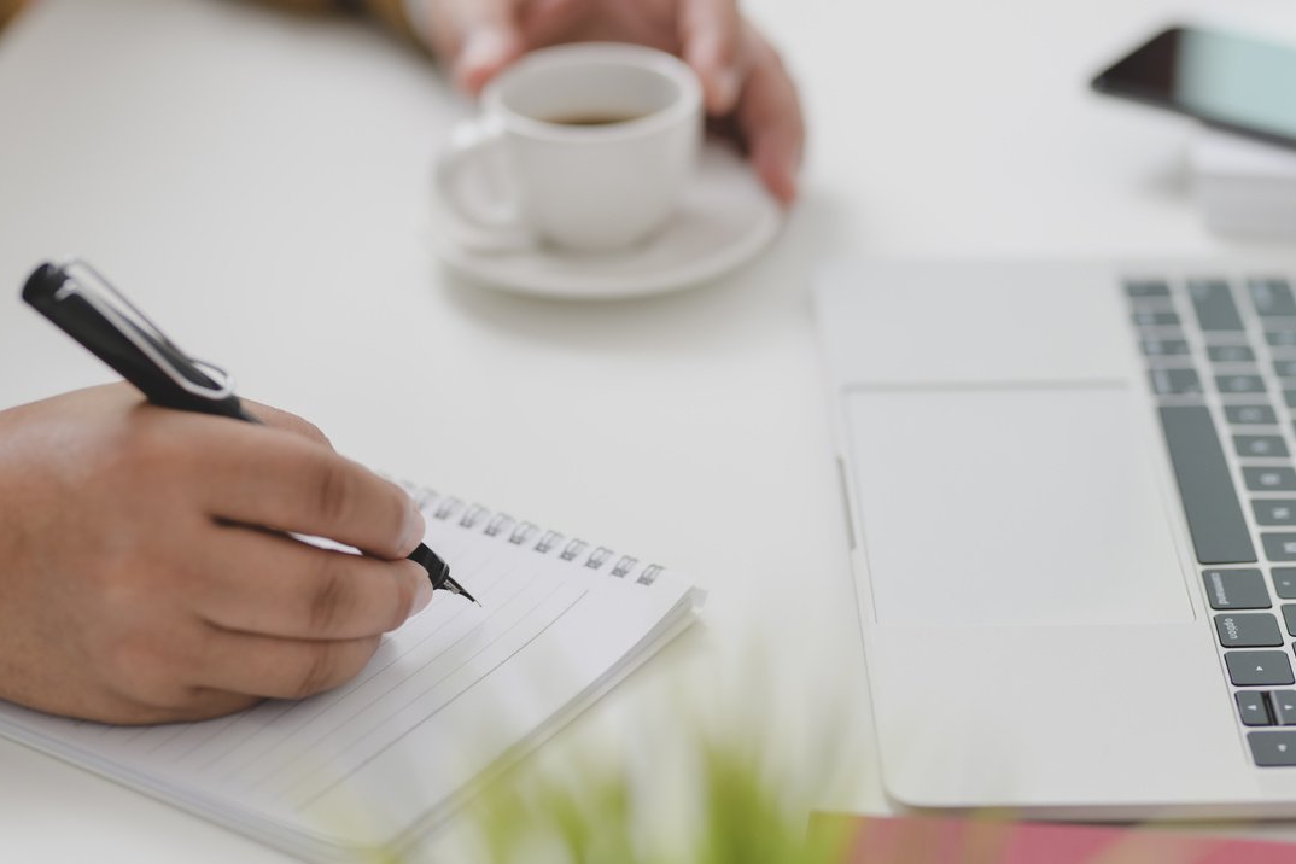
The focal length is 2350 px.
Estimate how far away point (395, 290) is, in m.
0.740
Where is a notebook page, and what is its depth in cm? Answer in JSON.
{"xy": [391, 702], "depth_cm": 56.0}
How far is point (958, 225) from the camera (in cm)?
78.0
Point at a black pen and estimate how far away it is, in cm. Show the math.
Position in the image: (155, 358)
Endpoints: (33, 272), (478, 602)
Apparent size = √((478 - 33)² + (602 - 272)²) = 554 px
Real size ≈ 12.4 cm
Depth = focal length × real size / apparent size = 2350 × 12.4 / 554 = 52.6 cm
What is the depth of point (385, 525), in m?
0.553
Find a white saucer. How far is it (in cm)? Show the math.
Position in the image: (643, 268)
Endpoints: (449, 264), (778, 216)
Apparent size = √((778 - 449)² + (264 - 216)²) = 332 px
Real size ≈ 10.6 cm
Depth = focal length × real size / apparent size = 2350 × 10.6 / 332 = 75.0 cm
